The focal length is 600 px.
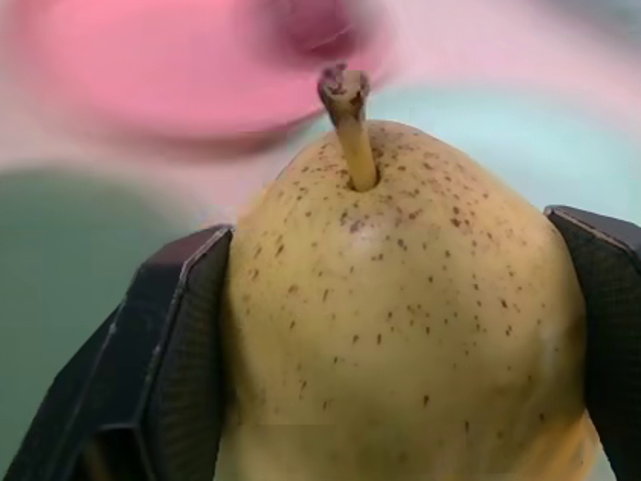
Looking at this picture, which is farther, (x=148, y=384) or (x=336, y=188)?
(x=336, y=188)

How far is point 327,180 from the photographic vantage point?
0.276 ft

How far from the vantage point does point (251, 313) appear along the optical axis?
80 mm

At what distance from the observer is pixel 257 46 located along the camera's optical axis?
1.096ft

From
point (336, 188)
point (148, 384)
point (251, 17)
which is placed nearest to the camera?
point (148, 384)

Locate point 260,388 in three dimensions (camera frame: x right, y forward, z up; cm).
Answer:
(-0.8, 7.9, -1.9)

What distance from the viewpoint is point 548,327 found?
0.08 metres

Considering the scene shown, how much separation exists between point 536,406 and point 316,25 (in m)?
0.27

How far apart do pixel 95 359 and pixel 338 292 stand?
28mm

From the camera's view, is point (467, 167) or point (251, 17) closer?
point (467, 167)

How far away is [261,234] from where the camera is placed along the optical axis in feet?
0.28

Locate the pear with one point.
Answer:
[405,344]

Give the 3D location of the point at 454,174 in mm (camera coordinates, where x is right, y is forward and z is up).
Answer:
(19, 84, 9)

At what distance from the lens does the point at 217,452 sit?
0.267 feet

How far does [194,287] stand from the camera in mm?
76

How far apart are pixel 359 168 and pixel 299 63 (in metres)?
0.26

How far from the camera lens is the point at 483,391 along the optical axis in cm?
7.3

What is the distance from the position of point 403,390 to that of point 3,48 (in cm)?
31.6
